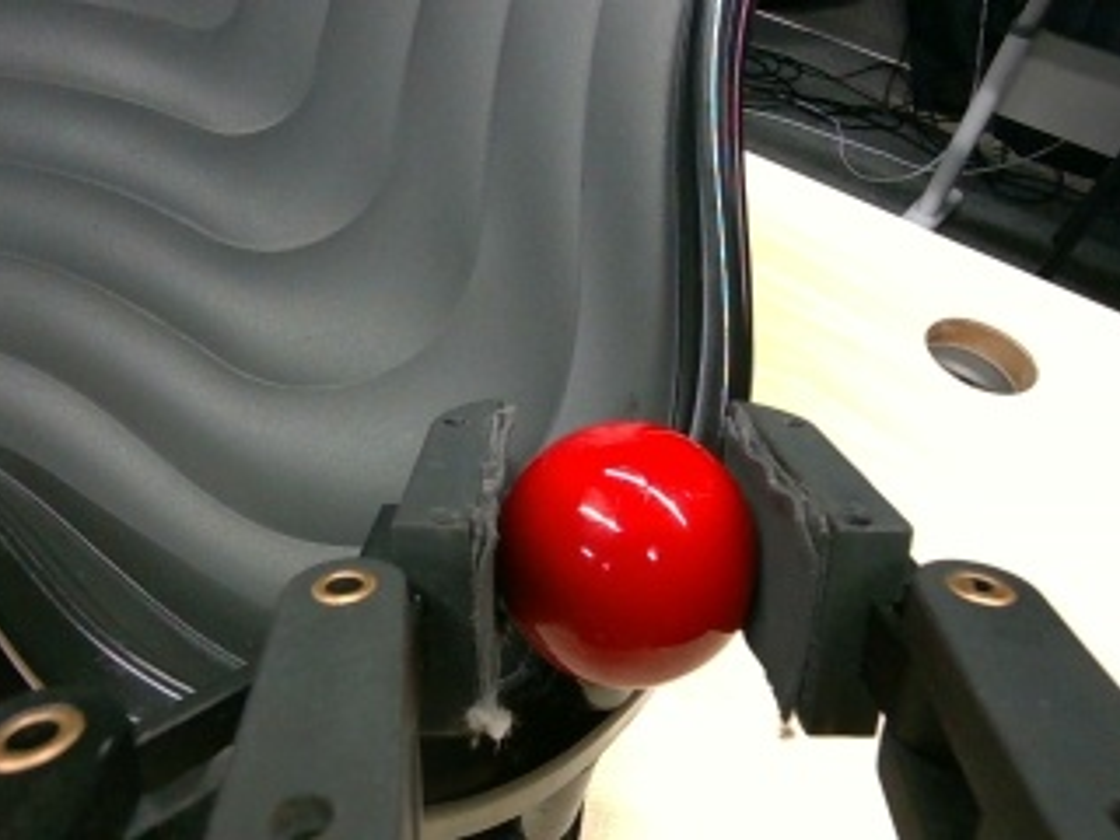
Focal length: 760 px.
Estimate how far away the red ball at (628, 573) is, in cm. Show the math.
Actual size ≈ 3.2 cm
Edge pixels: (628, 421), (628, 687)
Size in the image = 687 − 421 = 266 px
Depth = focal length × actual size ÷ size in the image = 760 × 3.2 ÷ 266 = 9.1 cm
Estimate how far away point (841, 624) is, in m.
0.075
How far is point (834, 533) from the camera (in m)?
0.073
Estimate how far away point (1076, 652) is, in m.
0.061
